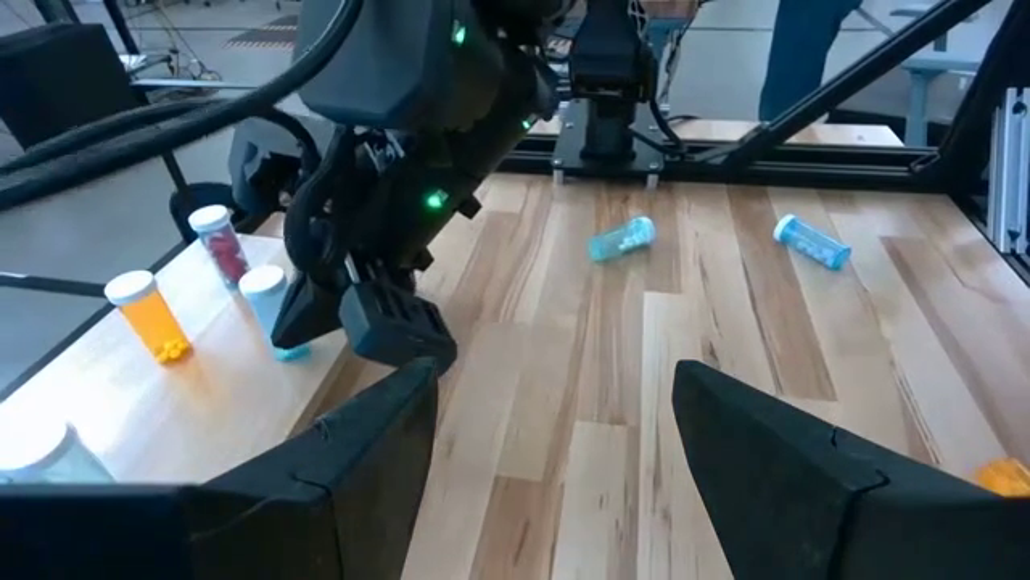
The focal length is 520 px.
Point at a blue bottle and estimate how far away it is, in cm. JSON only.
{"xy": [795, 234], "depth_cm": 47.8}
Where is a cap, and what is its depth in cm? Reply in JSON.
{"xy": [134, 284], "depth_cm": 31.6}
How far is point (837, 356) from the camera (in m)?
0.382
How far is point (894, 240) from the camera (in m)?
0.489
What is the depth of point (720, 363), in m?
0.382
